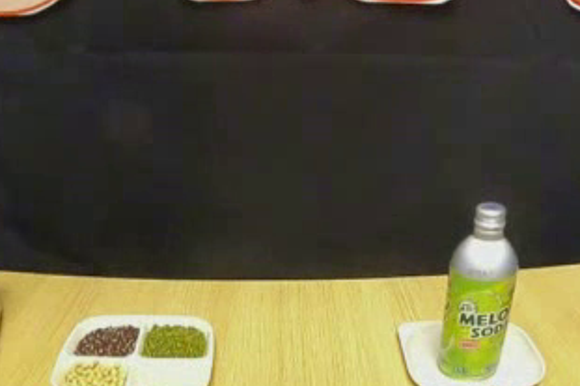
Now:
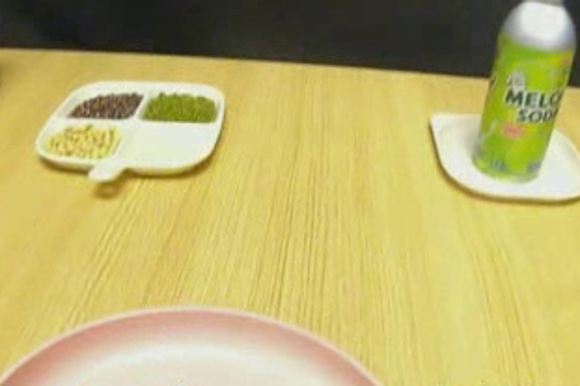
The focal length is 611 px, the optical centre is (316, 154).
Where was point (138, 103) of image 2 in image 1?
[136, 337]
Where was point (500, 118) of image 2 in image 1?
[457, 335]
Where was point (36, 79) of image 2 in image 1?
[37, 307]
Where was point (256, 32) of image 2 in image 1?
[232, 240]
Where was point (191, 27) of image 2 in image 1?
[171, 237]
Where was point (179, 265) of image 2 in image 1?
out of view
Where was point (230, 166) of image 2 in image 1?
out of view
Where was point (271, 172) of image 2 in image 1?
out of view
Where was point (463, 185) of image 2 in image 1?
out of view
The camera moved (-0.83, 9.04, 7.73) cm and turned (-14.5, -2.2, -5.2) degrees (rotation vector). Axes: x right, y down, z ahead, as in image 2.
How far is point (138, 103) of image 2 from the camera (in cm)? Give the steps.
Match in image 1: (136, 337)
Lens distortion: too large to triangulate
Depth by eye ≈ 53.9 cm
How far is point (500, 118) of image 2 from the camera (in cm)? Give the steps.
Match in image 1: (457, 335)
Lens distortion: too large to triangulate
Depth by eye ≈ 45.5 cm
